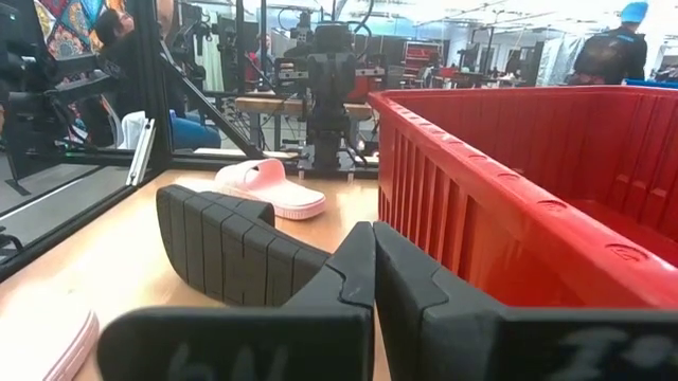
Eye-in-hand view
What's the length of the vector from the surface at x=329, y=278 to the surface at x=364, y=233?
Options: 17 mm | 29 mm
29 mm
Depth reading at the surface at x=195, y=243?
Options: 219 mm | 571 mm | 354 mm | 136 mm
354 mm
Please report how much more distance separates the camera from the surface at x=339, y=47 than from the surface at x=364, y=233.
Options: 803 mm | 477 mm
477 mm
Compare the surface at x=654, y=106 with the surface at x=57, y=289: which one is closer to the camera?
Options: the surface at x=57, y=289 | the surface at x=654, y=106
the surface at x=57, y=289
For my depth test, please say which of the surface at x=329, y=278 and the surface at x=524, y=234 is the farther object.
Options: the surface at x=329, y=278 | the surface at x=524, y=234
the surface at x=524, y=234
